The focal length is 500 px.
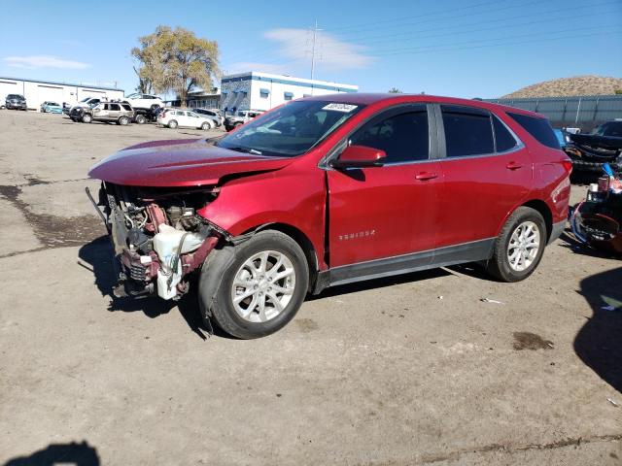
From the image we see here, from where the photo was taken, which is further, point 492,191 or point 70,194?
point 70,194

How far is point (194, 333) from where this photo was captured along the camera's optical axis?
386 centimetres

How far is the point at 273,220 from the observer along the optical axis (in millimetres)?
3658

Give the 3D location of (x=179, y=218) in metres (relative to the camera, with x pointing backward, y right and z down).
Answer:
(-3.61, -0.95, -0.10)

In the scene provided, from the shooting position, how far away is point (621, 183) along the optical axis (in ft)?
21.7

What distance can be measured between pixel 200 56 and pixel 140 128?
40.3 metres

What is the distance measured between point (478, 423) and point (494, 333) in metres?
1.38

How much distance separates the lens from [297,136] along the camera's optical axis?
428 cm

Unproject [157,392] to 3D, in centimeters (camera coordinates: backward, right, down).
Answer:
(-309, -94, 99)

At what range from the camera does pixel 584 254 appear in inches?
271

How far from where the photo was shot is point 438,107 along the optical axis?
4641 mm

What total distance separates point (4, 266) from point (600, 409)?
540cm

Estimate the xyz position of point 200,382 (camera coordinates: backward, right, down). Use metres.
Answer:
(-3.23, -0.71, 0.96)

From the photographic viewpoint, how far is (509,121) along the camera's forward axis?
5266 millimetres

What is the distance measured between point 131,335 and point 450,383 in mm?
2348

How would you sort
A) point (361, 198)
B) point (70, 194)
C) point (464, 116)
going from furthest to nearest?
point (70, 194), point (464, 116), point (361, 198)

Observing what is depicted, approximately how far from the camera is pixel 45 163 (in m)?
12.1

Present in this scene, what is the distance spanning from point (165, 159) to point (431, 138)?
2.32 m

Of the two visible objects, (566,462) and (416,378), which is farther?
(416,378)

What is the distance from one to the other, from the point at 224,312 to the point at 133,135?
76.5 feet

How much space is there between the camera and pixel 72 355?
3.47m

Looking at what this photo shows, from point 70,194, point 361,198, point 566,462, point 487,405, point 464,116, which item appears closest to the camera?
point 566,462

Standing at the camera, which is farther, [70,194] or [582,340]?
[70,194]
